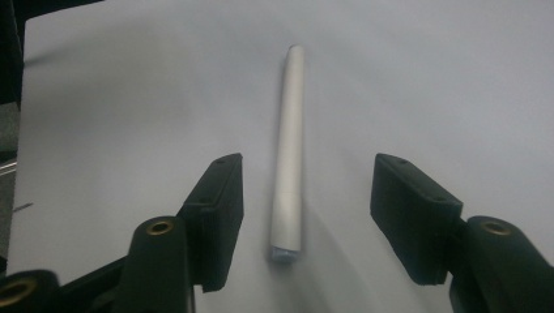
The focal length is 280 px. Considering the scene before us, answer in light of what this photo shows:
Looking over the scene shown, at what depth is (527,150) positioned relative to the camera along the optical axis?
0.154m

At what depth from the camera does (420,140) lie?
0.523 ft

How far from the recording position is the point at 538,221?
0.130 m

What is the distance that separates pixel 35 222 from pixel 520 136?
10.07 inches

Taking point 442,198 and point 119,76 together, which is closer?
point 442,198

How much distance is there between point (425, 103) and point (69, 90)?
0.230m

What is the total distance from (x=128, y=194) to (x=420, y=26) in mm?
245

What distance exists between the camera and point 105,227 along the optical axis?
129mm

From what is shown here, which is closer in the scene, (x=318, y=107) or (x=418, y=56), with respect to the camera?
(x=318, y=107)

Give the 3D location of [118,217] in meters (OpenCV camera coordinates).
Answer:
(-0.075, 0.028, 0.132)

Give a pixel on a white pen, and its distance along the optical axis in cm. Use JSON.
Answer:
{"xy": [289, 150], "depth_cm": 14.6}

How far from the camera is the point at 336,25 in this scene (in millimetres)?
232

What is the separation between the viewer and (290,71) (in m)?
0.185

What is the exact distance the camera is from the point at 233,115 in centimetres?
17.2

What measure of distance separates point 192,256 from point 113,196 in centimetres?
9.4

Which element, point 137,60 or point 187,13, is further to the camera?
point 187,13

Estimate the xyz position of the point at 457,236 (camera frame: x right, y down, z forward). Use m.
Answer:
(0.044, 0.019, 0.068)

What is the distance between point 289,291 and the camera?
113 millimetres
